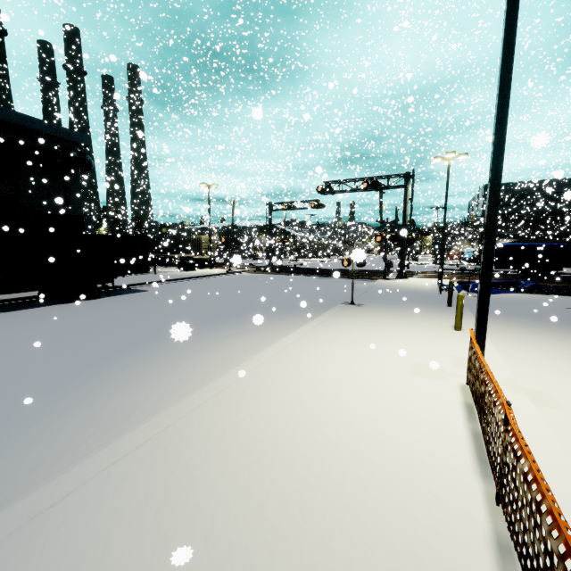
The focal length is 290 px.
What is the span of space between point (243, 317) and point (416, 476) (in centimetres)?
931

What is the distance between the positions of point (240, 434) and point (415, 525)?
229 centimetres

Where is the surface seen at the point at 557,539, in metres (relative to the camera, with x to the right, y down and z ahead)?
(1.64, 1.54, 1.73)

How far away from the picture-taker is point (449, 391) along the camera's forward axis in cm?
528

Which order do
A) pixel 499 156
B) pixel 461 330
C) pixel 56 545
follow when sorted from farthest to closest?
pixel 461 330 → pixel 499 156 → pixel 56 545

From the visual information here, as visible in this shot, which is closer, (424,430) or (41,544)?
(41,544)

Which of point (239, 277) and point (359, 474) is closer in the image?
point (359, 474)

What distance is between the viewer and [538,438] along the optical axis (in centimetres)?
398

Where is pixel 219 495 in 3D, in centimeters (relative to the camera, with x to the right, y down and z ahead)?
(-70, 223, 303)

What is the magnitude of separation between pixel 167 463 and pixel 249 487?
3.59 feet

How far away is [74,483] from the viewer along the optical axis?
3137 mm

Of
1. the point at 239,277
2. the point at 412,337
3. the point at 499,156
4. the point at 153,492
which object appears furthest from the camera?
the point at 239,277

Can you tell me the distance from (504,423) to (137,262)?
19.4 metres

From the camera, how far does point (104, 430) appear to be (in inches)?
177

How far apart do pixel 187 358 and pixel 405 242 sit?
21.9m

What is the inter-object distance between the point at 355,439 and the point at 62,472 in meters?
3.77

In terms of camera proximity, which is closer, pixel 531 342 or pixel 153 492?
pixel 153 492

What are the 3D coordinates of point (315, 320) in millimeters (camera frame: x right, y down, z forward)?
(1071, 1262, 10227)

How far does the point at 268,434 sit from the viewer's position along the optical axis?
4.04 m

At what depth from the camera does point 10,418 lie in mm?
4816

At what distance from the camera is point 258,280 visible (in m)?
25.3

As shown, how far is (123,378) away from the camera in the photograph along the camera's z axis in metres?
6.31

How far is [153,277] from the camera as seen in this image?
80.5 feet
